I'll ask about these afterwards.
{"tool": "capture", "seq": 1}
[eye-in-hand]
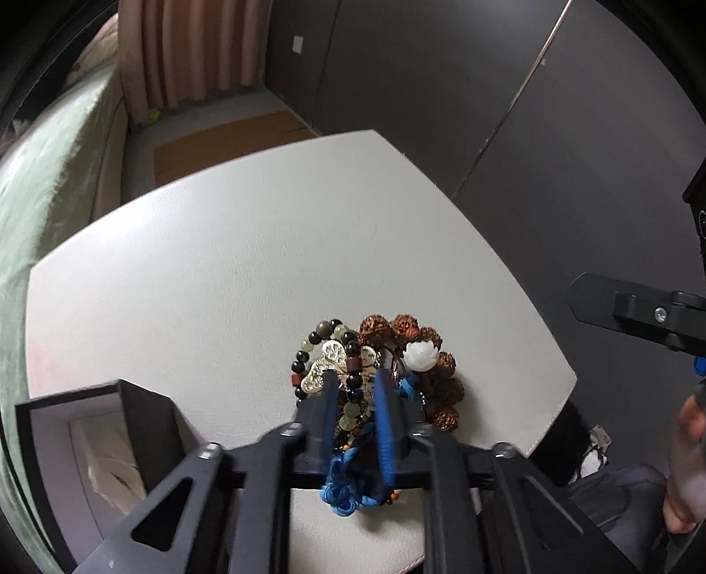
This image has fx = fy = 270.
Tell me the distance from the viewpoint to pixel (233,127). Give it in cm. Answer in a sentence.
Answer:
The camera is 93.9 centimeters from pixel (233,127).
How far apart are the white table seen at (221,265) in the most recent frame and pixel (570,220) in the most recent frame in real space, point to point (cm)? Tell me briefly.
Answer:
Roughly 58.2 centimeters in a straight line.
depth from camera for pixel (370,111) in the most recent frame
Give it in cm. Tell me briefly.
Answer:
Roughly 70.8 centimeters from the viewpoint.
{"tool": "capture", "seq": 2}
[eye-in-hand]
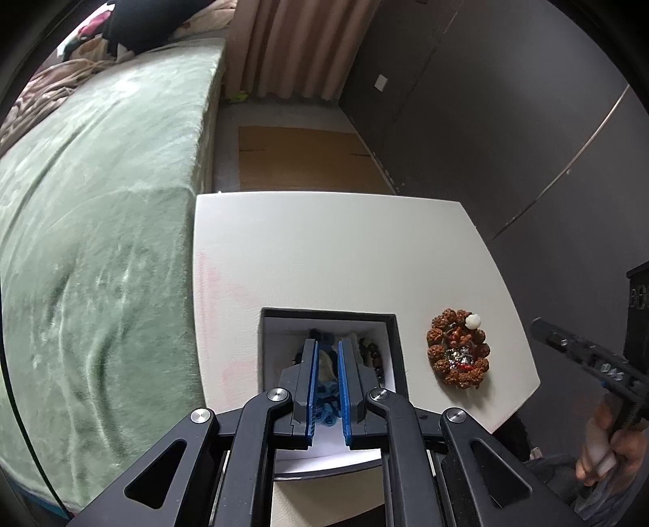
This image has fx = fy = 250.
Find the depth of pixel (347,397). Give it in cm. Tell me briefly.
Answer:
7.9 centimeters, roughly.
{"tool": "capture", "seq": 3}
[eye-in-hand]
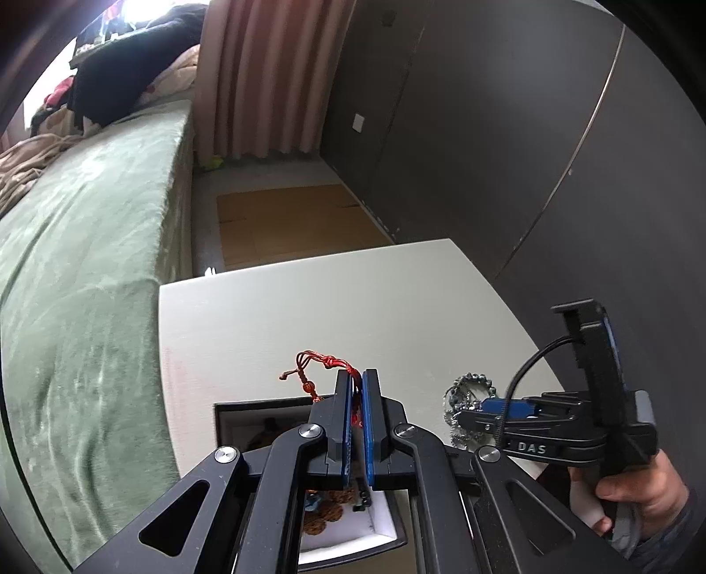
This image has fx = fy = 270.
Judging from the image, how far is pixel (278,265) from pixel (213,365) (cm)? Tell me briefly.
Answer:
Around 14.7 centimeters.
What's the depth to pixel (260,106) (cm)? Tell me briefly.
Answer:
Around 111.2 centimeters.
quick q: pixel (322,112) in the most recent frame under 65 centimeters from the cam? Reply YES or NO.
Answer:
NO
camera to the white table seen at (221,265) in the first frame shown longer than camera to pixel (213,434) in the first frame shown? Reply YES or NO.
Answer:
YES
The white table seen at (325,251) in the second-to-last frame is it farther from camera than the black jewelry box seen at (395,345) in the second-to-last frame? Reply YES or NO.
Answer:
YES
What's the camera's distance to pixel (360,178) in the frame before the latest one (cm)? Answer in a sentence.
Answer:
It's about 109.2 centimeters away.
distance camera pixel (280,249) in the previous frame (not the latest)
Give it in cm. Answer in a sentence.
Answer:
Pixel (280,249) in the previous frame (not the latest) sits about 25.8 centimeters away.
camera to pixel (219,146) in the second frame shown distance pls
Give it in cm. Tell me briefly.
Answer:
Estimated at 95.8 centimeters.
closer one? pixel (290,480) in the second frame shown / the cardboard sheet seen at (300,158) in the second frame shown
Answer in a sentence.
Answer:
It's pixel (290,480) in the second frame shown.
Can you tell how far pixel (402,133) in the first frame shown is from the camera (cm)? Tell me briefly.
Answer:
Roughly 66.1 centimeters from the viewpoint.
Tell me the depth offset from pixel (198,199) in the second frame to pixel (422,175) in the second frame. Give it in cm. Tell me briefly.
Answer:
Roughly 66.8 centimeters.
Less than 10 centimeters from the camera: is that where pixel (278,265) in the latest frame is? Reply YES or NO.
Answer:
NO
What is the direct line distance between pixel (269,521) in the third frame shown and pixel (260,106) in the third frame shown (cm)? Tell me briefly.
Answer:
Best guess: 162.8 centimeters.
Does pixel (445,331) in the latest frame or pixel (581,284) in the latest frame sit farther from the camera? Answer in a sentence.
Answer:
Pixel (581,284) in the latest frame sits farther back.
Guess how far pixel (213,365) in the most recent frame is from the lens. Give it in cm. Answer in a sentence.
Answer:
Pixel (213,365) in the most recent frame sits about 22.2 centimeters away.
